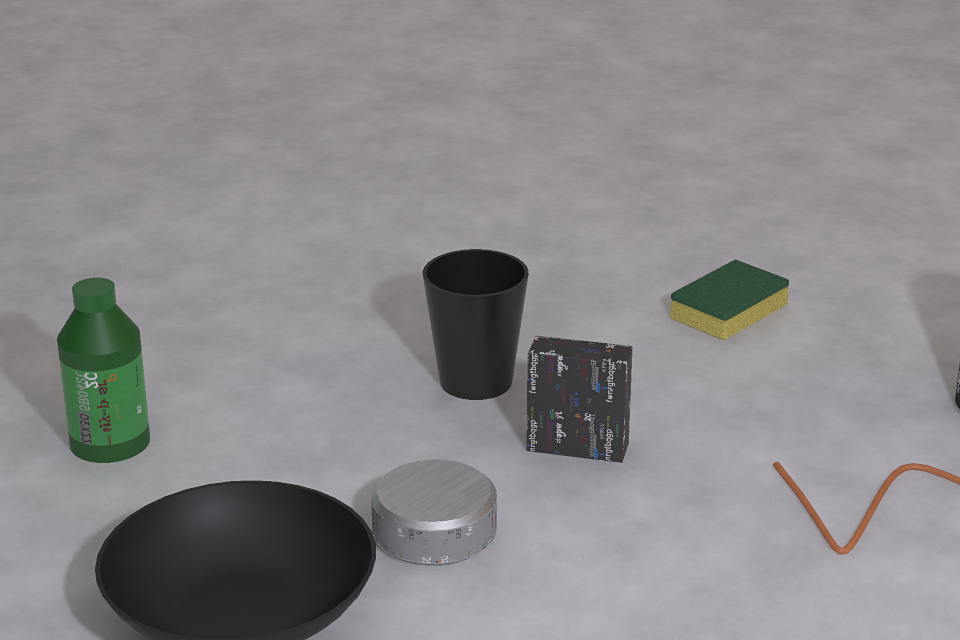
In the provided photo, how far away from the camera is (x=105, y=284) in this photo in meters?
1.367

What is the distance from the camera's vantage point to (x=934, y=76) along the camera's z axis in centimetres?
208.3

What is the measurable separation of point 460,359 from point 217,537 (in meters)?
0.260

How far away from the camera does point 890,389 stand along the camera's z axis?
4.886 ft

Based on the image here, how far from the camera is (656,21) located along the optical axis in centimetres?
224.2

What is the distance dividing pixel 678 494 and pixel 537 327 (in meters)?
0.266

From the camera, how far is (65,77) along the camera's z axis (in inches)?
82.16

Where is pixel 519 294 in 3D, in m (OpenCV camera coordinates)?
(0.030, -0.019, 1.441)

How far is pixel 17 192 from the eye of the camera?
1.820 metres

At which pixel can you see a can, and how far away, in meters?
[434, 512], 1.278 meters

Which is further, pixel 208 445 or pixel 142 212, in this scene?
pixel 142 212

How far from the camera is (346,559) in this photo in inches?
49.32

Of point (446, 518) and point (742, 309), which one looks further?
point (742, 309)

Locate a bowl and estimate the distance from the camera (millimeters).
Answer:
[236,563], 1279 millimeters

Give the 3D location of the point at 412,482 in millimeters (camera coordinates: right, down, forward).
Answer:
(-46, 110, 1310)

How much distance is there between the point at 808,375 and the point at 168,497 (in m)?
0.522

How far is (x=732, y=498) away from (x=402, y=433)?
0.824 feet

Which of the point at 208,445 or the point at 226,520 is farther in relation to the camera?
the point at 208,445

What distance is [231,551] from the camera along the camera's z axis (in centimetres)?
128.4
